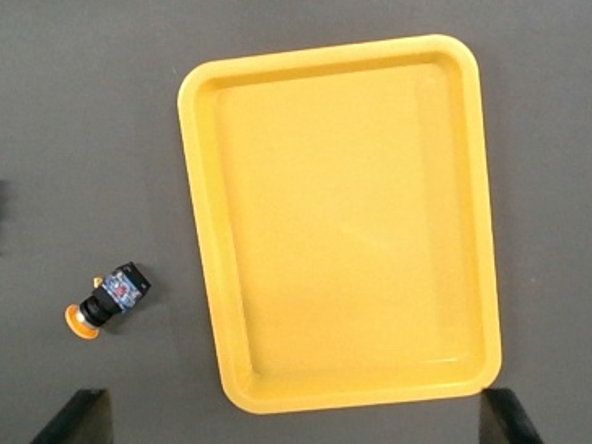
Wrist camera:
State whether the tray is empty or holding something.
The tray is empty.
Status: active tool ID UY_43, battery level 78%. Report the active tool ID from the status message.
The active tool ID is UY_43.
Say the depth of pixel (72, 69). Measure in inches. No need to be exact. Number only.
23
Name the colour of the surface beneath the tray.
Dark grey
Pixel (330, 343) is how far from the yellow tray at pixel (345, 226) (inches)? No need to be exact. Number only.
5
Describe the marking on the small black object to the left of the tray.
A blue printed label with some red and white
